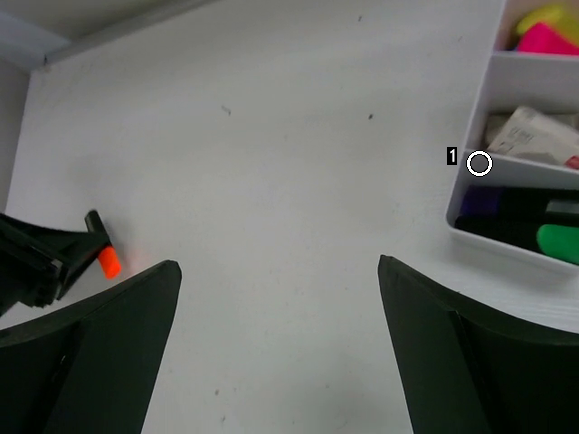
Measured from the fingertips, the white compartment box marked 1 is 16cm away.
